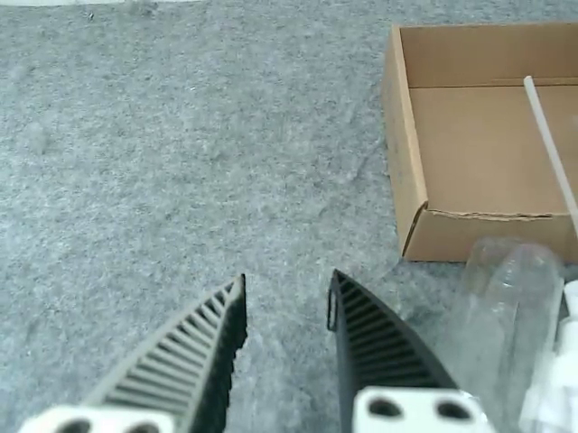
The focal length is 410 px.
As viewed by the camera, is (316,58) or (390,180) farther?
(316,58)

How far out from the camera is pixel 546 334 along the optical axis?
0.184 m

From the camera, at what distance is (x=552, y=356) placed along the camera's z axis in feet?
0.567

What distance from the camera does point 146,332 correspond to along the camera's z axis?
8.34 inches

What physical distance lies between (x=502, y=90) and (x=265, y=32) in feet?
0.677

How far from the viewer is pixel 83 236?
25.0 cm

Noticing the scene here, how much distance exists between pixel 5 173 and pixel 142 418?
11.29 inches

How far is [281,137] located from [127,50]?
0.184 m

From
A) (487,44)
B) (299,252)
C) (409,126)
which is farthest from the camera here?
(487,44)

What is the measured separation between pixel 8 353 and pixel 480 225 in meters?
0.243

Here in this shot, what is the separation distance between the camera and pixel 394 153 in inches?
9.66

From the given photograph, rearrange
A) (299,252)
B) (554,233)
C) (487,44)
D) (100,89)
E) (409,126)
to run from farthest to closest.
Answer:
(100,89)
(487,44)
(299,252)
(409,126)
(554,233)

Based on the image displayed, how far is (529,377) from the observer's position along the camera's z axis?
18.3 centimetres

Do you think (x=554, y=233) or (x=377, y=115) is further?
(x=377, y=115)

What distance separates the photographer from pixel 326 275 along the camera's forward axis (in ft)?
0.735

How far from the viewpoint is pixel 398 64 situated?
0.243 metres

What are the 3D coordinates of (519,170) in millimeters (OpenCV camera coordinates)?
(146, -31, 257)

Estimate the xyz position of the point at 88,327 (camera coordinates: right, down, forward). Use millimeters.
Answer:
(-105, 57, 215)

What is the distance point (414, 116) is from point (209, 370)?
255 mm

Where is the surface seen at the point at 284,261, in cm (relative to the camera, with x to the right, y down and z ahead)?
(-0.2, 2.4, 23.1)

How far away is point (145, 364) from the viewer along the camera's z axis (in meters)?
0.086

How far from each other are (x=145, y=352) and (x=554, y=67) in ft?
1.066

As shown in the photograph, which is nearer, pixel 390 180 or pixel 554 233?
pixel 554 233
